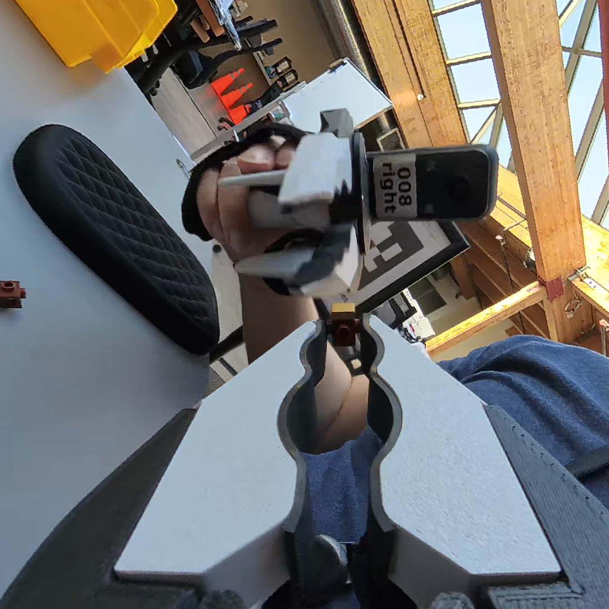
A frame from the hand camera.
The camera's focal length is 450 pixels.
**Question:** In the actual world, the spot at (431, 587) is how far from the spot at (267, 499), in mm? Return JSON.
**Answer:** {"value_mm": 30}

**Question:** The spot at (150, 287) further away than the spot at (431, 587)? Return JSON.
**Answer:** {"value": true}

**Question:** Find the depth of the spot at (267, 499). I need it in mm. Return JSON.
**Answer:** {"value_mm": 72}

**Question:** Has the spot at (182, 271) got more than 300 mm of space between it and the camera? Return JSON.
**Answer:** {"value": true}

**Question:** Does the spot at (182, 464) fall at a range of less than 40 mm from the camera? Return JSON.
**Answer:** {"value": false}

